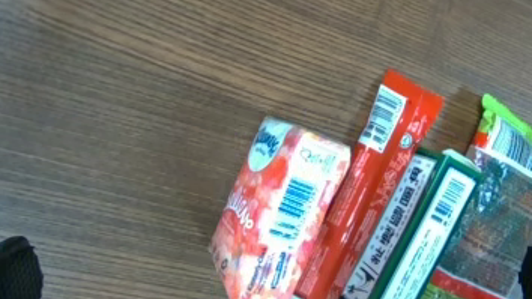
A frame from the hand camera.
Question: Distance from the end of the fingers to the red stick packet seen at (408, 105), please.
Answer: I estimate 17.3 cm.

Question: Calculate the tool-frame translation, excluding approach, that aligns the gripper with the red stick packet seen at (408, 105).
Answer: Go 6.5 cm right and 4.6 cm down.

